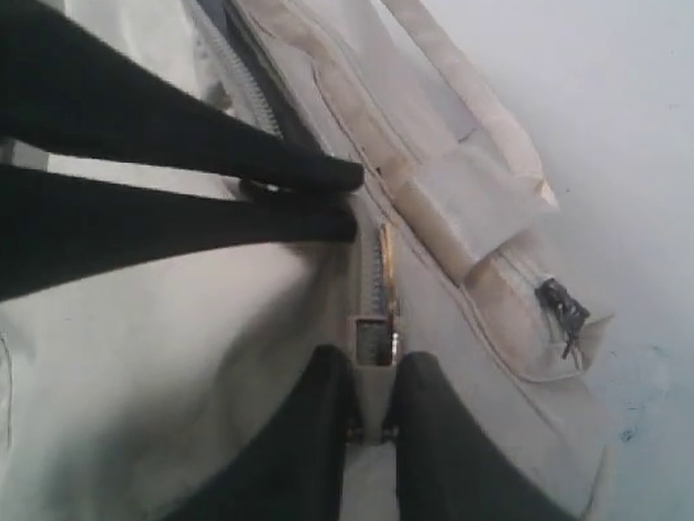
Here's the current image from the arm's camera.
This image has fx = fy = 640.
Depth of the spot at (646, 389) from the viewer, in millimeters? About 356 mm.
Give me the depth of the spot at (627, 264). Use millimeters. About 374 mm.
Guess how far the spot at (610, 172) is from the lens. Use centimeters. About 38.7 cm.
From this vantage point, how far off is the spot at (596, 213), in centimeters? About 38.2 cm.
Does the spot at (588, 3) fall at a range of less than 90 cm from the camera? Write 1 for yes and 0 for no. 1
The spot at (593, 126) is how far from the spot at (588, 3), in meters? About 0.092 m.
